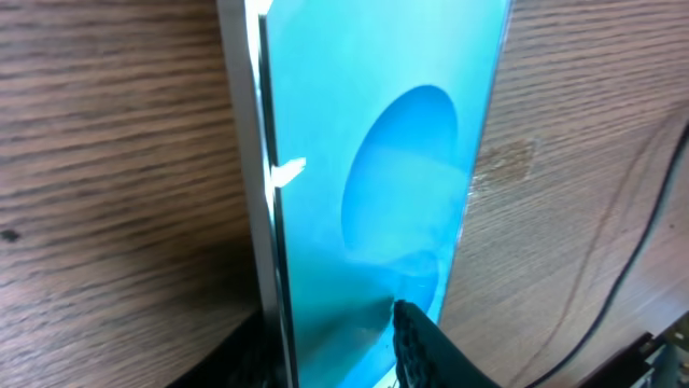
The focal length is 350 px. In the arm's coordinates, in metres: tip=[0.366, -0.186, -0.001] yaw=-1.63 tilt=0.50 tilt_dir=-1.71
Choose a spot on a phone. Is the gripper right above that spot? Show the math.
Phone: at (362, 73)
Where the gripper would land: (341, 318)
Gap right in the image ≈ 0.004 m
Gap up in the image ≈ 0.064 m
Image right, in the arm's axes = (cos(yaw), sin(yaw)) = (cos(-1.63), sin(-1.63)) = (-0.059, -0.998)
Image up, in the arm's axes = (-sin(yaw), cos(yaw)) = (0.998, -0.059)
Move = gap right × image right + gap up × image up = 0.004 × (-0.059, -0.998) + 0.064 × (0.998, -0.059) = (0.064, -0.008) m
Goal = tip + move = (0.366, -0.186) + (0.064, -0.008) = (0.430, -0.194) m
Distance to move = √(0.064² + (-0.008)²) = 0.064 m
Lined up (within 0.02 m)? 0.064 ≥ 0.02, so no
